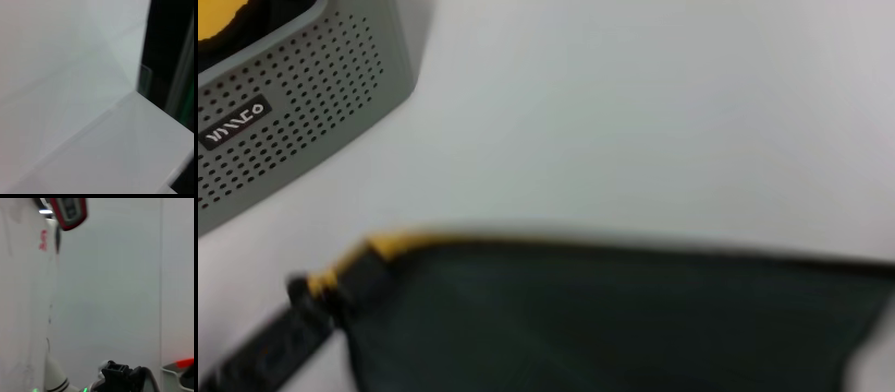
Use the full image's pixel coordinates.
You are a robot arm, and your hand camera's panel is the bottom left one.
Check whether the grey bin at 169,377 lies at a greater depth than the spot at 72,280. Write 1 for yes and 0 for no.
0
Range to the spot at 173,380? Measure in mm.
About 662 mm from the camera.
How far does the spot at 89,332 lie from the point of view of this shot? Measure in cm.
The camera is 86.6 cm from the spot at 89,332.
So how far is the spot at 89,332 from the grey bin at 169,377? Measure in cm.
About 31.2 cm apart.
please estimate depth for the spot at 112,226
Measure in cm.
Estimated at 87.1 cm.
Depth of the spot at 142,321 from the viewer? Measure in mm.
The spot at 142,321 sits about 865 mm away.
